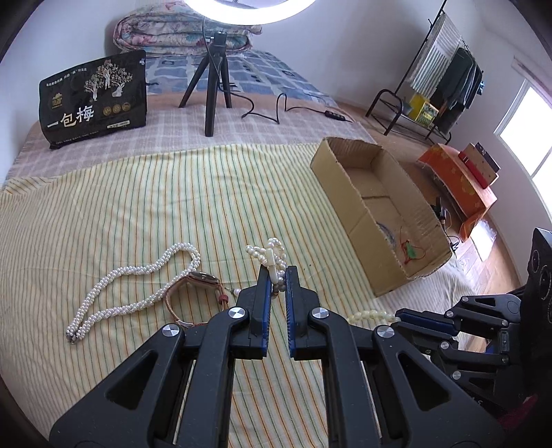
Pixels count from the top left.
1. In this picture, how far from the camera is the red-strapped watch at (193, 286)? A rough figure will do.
195mm
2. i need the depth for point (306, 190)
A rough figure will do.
326mm
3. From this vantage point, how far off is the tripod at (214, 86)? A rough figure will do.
318mm
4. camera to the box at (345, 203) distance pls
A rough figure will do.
290mm
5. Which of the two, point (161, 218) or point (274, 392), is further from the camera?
point (161, 218)
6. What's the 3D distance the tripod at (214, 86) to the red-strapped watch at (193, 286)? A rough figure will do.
330mm
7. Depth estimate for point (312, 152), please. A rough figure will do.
405mm
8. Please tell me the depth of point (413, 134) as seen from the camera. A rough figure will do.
2104mm
